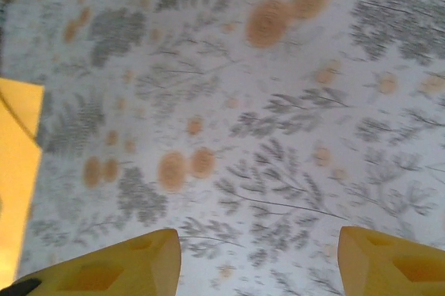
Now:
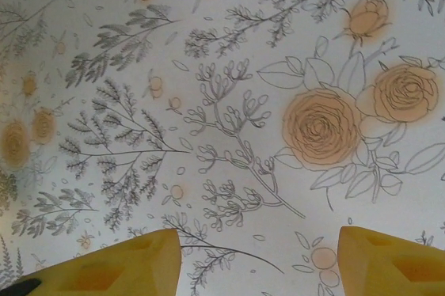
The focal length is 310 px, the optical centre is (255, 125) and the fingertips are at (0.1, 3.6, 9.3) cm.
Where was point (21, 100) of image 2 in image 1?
[184, 136]
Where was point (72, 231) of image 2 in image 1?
[214, 258]
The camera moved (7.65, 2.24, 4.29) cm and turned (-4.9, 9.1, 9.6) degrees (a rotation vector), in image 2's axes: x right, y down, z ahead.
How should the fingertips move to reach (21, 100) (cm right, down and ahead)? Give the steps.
Match in image 1: (184, 136)
Lens distortion: small
With the camera's turn undone = (184, 136) rotated by (4.9, -9.1, -9.6) degrees = (131, 126)
Parallax in x = 131 - 21 = 110 px
Pixels from centre = 131 - 255 = -124 px
Depth = (focal length · move right - pixels from centre · move ahead) / parallax = (310 · 7.65 - (-124) · 4.29) / 110 = (2371.5 - (-531.96)) / 110 = 2903.46 / 110 = 26.4 cm
Right of the camera ≈ -20.2 cm
Down from the camera ≈ -2.2 cm
From the fingertips = (right, down, depth) - fingertips = (-20.2, -2.2, 26.4) - (0.1, 3.6, 9.3) = (-20.3, -5.8, 17.1) cm
Between the fingers? no
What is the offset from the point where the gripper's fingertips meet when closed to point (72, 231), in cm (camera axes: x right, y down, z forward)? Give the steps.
Match in image 1: (214, 258)
Lens distortion: small
With the camera's turn undone = (214, 258) rotated by (4.9, -9.1, -9.6) degrees = (186, 240)
Parallax in x = 186 - 72 = 114 px
Pixels from centre = 186 - 255 = -69 px
Depth = (focal length · move right - pixels from centre · move ahead) / parallax = (310 · 7.65 - (-69) · 4.29) / 114 = (2371.5 - (-296.01)) / 114 = 2667.51 / 114 = 23.4 cm
Right of the camera ≈ -14.0 cm
Down from the camera ≈ 8.1 cm
From the fingertips = (right, down, depth) - fingertips = (-14.0, 8.1, 23.4) - (0.1, 3.6, 9.3) = (-14.1, 4.5, 14.1) cm
Between the fingers? no
